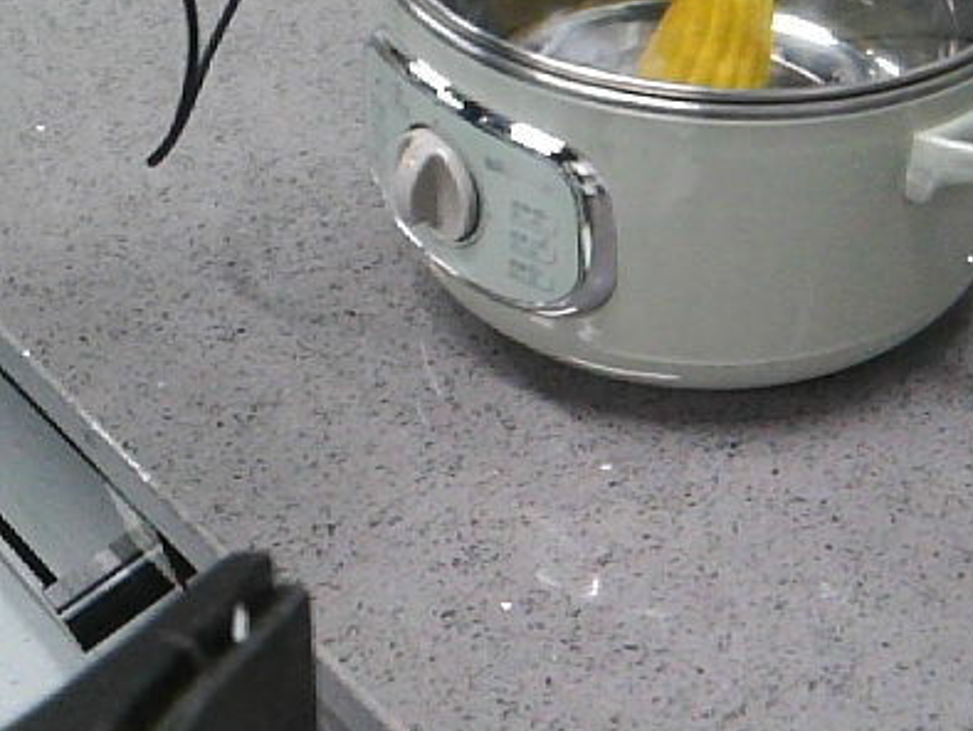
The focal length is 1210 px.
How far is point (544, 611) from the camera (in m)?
0.38
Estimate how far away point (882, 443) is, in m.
0.43
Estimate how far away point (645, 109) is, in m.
0.34
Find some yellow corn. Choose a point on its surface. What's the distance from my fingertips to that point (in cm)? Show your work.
Where the fingertips would meet: pixel (655, 630), depth ≈ 11.7 cm
Yellow corn: pixel (712, 40), depth ≈ 45.7 cm
Ahead = object depth - fingertip depth = 45.7 - 11.7 = 34.0 cm
Right of the fingertips ≈ 3.0 cm
Down from the fingertips ≈ -12.8 cm
Total distance = √(ahead² + right² + down²) = √(34.0² + 3.0² + (-12.8)²) = 36.5 cm
